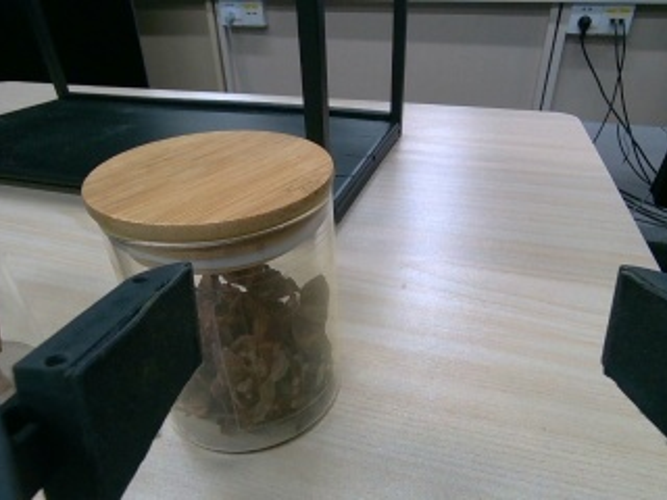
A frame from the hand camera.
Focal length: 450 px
Input: Identify the one closer to the camera: the spot at pixel [251, 259] or the spot at pixel [659, 115].
Output: the spot at pixel [251, 259]
Input: Please report how much more distance separates the camera from the spot at pixel [132, 132] than from the spot at pixel [372, 465]. Use mm. A rough figure will do. Spell it out.
Output: two hundred seventy-two millimetres
Input: The spot at pixel [3, 298] and the spot at pixel [453, 30]: which of them is farther from the lens?
Output: the spot at pixel [453, 30]
Input: If you stretched a string from the spot at pixel [251, 259] straight to the spot at pixel [3, 298], how long would it be, in mm? A rough figure will do. Spell it out.
Output: one hundred two millimetres
Input: How long would a straight line from the spot at pixel [659, 115] to the spot at pixel [28, 251] be, in mm? A rough figure will do. Spell it out.
Output: one thousand seven hundred thirty-eight millimetres
Input: What distance is the spot at pixel [28, 251] from the camera at, in mm? A rough figure will do. Spell it out.
Output: two hundred sixty-four millimetres
Input: Straight-line distance, the spot at pixel [453, 30] to the spot at pixel [132, 132], in mm? A rough figure will do. Spell it out.
Output: one thousand three hundred sixty-five millimetres
